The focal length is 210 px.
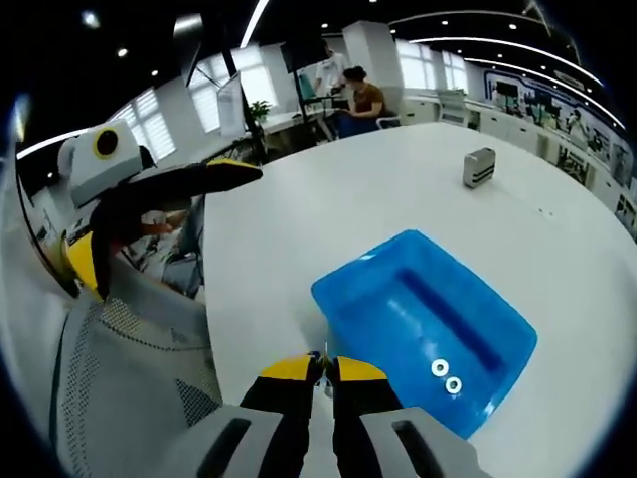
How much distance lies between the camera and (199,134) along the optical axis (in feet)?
9.84

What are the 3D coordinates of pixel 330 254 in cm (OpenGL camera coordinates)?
(1.6, -2.0, -27.5)

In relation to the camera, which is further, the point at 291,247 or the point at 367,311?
the point at 291,247

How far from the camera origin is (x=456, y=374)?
0.405 feet

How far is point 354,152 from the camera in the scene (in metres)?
0.57

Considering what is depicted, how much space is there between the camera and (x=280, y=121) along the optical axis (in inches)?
75.66

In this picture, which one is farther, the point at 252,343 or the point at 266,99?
the point at 266,99

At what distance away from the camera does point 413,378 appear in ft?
0.44

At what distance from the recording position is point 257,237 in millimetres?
339

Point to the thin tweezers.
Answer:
[326,357]

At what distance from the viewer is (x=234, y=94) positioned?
56.3cm

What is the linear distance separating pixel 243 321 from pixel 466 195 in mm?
412

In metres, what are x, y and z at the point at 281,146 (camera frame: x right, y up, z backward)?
(-0.470, 1.176, -2.484)

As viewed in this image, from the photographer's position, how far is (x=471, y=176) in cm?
31.4

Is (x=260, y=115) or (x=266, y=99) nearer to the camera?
(x=260, y=115)

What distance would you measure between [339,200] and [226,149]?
462 millimetres

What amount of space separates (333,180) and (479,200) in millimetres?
300

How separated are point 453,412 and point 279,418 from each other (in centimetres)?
15.3
